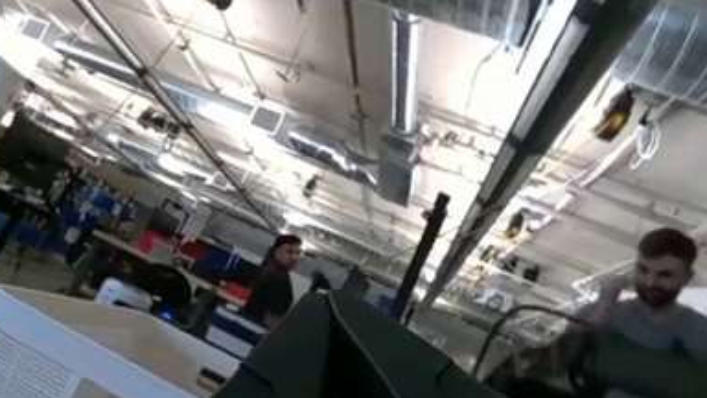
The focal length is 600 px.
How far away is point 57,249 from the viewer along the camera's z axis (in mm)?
4914

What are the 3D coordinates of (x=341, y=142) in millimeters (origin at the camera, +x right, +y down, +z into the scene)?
(-129, -510, 5495)

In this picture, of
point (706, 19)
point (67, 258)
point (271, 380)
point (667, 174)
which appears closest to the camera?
point (271, 380)

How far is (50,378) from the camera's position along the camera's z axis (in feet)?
1.402

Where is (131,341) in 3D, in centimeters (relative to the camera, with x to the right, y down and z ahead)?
(-28.9, 18.6, 74.0)

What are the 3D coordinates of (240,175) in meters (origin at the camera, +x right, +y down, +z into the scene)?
(-1.092, -0.219, 5.615)

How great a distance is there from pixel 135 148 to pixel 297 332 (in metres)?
5.746

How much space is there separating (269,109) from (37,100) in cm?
211.8

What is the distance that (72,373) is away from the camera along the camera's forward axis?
16.84 inches

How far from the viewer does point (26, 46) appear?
4.931 meters

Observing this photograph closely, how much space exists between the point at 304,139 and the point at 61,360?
16.421 ft

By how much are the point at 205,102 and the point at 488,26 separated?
347.9 centimetres

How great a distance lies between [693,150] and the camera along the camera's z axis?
137.23 inches

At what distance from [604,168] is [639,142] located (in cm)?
34.0

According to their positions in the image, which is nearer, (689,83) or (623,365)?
(623,365)

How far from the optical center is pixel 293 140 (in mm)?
5420

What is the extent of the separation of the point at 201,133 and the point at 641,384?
17.651 feet

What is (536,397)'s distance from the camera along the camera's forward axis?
22.13 inches

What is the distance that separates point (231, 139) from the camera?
5596 mm

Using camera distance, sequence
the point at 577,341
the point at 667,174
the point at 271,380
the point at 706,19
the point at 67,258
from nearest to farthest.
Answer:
the point at 271,380 < the point at 577,341 < the point at 706,19 < the point at 667,174 < the point at 67,258

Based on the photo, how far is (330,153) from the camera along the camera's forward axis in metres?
5.415

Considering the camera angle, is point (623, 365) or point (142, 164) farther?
point (142, 164)

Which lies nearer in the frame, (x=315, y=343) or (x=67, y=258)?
(x=315, y=343)
